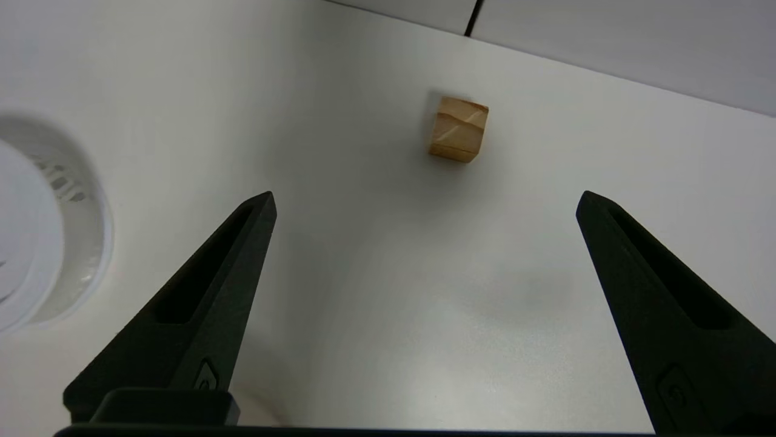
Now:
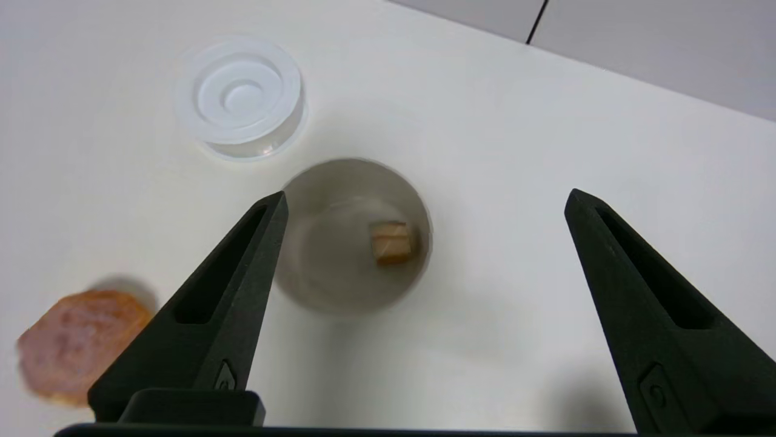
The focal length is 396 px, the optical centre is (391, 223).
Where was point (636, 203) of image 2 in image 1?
hidden
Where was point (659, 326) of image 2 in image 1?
on the gripper
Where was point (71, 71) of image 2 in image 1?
out of view
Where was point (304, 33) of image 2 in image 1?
[97, 40]
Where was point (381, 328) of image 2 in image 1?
out of view
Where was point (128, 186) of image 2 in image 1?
out of view
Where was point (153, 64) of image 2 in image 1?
out of view
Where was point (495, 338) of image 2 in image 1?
out of view
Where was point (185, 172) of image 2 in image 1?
out of view
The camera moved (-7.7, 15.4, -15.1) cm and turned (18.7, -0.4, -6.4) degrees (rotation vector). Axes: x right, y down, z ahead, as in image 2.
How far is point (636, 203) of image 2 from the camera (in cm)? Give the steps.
Same point in image 1: hidden, so can't triangulate
Depth by eye ≈ 35.4 cm
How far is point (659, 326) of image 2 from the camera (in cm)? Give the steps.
Same point in image 1: it moves with the camera, so can't triangulate
Depth by eye ≈ 8.2 cm
